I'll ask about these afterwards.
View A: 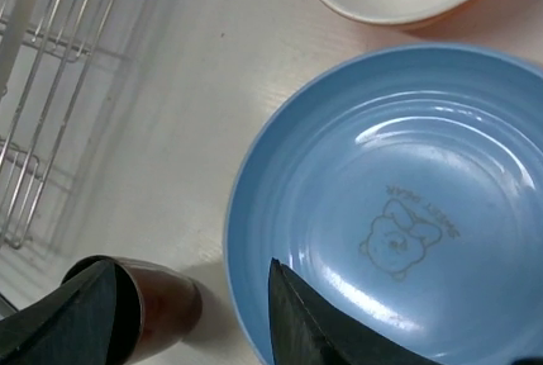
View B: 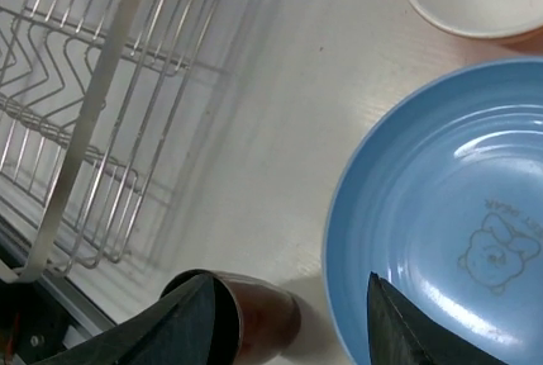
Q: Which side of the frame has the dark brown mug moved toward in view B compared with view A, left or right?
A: right
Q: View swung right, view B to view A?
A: yes
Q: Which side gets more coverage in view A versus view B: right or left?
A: right
